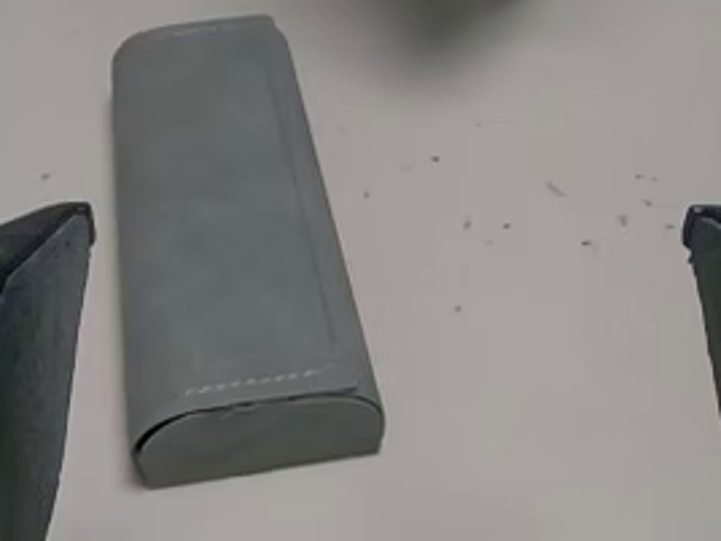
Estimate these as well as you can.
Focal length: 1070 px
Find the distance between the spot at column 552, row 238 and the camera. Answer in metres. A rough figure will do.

0.30 m.

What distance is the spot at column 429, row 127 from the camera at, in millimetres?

336 mm.

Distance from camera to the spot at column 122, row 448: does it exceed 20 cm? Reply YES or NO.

YES.

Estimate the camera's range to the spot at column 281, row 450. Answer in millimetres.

247 mm.

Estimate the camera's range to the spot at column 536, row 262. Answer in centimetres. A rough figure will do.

30 cm.

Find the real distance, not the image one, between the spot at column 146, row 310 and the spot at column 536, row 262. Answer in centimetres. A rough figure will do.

11 cm.

